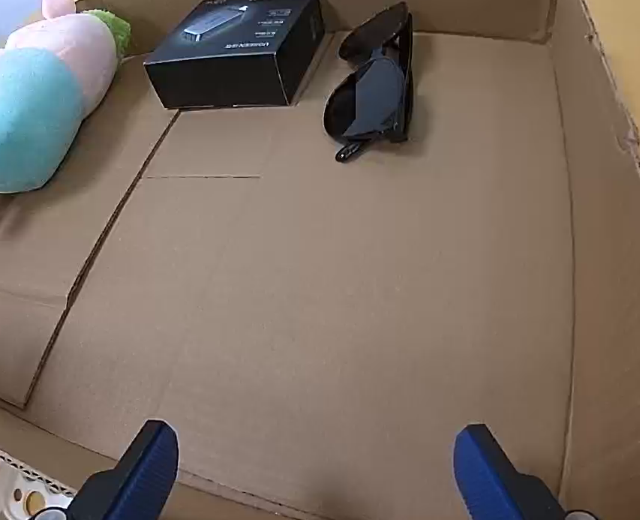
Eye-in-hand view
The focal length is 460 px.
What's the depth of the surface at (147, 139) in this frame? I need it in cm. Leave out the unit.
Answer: 30.5
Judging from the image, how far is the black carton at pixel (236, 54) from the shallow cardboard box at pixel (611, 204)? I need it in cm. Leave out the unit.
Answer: 22.8
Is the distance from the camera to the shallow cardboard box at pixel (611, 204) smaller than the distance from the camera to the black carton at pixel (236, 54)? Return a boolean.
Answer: true
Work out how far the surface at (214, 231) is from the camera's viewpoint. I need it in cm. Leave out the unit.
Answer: 24.1
